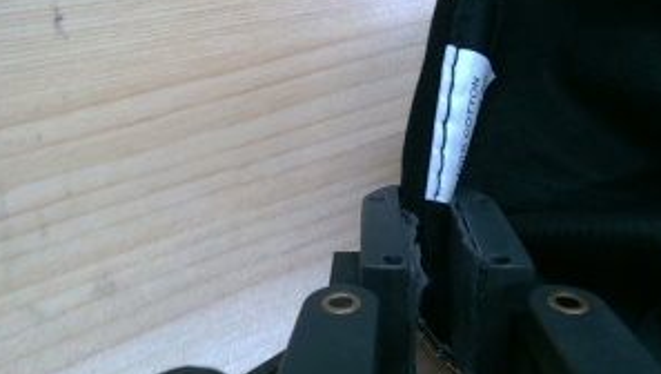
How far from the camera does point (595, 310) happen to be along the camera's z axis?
0.063 m

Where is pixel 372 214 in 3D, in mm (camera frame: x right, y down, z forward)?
(8, 5, 91)

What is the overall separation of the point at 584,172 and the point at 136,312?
0.125m

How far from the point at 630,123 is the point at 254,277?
112 millimetres

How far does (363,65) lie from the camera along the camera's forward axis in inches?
6.76

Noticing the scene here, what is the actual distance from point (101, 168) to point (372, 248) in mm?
98

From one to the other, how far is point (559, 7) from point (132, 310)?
0.461 ft

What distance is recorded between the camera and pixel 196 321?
12.3 cm

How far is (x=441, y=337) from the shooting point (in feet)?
0.298

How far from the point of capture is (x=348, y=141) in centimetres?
15.5

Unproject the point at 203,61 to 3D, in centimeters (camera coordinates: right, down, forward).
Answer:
(-4.2, -4.2, 16.9)

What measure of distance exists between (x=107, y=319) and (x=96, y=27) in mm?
103

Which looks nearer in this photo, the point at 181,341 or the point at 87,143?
the point at 181,341

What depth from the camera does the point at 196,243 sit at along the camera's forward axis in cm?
13.4

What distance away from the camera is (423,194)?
3.61 inches

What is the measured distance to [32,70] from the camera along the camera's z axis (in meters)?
0.162

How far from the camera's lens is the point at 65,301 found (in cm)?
12.5

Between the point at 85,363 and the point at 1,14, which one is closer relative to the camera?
the point at 85,363

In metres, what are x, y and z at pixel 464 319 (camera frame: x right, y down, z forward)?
(0.023, 0.023, 0.081)

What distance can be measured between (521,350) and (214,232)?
0.296 ft

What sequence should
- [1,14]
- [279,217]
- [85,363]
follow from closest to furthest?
[85,363]
[279,217]
[1,14]

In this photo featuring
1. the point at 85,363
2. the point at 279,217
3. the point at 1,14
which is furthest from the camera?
the point at 1,14
